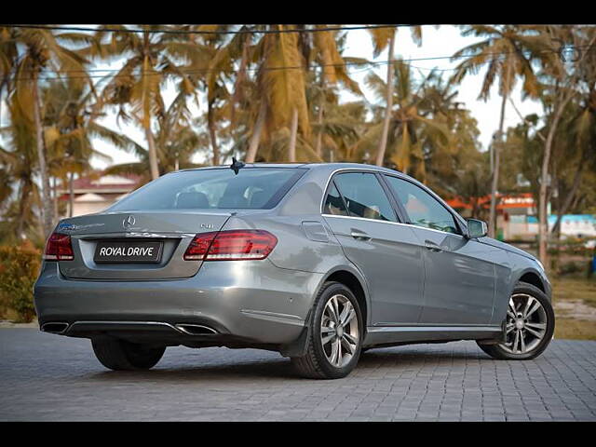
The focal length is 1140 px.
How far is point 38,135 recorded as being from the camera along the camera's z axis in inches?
1658

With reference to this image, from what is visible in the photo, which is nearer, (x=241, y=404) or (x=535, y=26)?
(x=241, y=404)

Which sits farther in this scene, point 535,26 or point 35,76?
point 535,26

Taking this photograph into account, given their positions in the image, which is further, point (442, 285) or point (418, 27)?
point (418, 27)

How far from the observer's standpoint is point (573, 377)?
9.12 metres

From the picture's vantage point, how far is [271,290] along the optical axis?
7.94m

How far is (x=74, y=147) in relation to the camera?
5828 cm

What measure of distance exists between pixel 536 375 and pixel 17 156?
50626 mm

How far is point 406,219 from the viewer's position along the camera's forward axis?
956 centimetres

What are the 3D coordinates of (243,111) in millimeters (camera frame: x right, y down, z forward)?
(-2132, -4392, 44531)

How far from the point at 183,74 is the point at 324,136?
1754 cm

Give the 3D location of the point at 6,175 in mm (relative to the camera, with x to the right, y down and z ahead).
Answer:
(-15178, -2493, 59156)

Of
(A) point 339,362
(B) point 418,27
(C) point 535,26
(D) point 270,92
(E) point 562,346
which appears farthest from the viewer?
(C) point 535,26

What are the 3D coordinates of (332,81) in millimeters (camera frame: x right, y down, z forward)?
(1147, -4665, 37375)

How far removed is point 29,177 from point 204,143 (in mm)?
18661

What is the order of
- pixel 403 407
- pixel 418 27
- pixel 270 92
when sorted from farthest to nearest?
pixel 418 27
pixel 270 92
pixel 403 407

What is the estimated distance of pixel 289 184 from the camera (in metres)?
8.63

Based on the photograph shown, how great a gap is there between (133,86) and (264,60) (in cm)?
640

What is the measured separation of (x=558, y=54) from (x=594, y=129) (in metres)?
6.74

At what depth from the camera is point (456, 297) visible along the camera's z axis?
991cm

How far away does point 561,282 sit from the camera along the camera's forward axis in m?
42.8

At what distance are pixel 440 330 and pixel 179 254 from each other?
284cm

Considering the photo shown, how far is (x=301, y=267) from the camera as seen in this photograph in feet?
26.8
